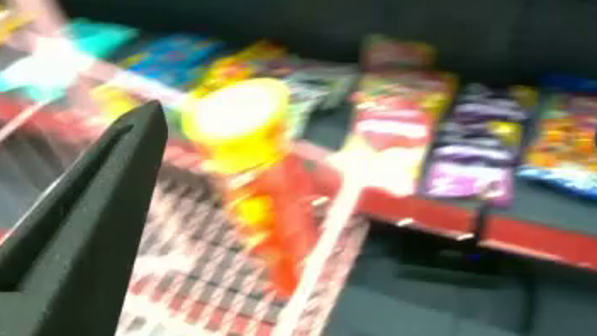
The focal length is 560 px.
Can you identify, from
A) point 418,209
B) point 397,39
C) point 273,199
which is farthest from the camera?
point 397,39

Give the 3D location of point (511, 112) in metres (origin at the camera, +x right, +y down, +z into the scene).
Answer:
(0.326, -0.082, 0.807)

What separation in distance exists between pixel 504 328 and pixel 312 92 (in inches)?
22.74

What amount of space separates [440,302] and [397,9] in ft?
1.843

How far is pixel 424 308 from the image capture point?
1.050 m

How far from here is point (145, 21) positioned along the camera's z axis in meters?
1.095

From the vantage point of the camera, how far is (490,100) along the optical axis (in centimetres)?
83.4

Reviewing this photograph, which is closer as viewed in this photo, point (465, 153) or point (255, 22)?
point (465, 153)

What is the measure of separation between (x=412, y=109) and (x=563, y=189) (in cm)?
23.6

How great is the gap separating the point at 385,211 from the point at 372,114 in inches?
5.83

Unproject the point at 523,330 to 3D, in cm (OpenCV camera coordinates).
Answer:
(42.4, 30.5, 100.4)

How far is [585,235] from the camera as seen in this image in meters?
0.668

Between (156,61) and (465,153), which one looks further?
(156,61)

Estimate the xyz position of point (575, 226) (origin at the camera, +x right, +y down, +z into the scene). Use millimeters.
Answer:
(355, 76, 674)

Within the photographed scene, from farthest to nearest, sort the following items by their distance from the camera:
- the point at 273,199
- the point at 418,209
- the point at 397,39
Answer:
the point at 397,39
the point at 418,209
the point at 273,199

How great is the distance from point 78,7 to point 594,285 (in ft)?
3.835

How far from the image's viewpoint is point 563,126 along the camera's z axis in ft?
2.479

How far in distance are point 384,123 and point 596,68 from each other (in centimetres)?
35.5

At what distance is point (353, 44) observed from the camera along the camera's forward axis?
95.8 cm

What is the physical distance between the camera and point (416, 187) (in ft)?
2.427

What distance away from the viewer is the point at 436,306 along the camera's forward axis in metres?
1.050

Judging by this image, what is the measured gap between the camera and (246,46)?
101.7 cm

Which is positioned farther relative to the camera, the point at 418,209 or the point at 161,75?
the point at 161,75
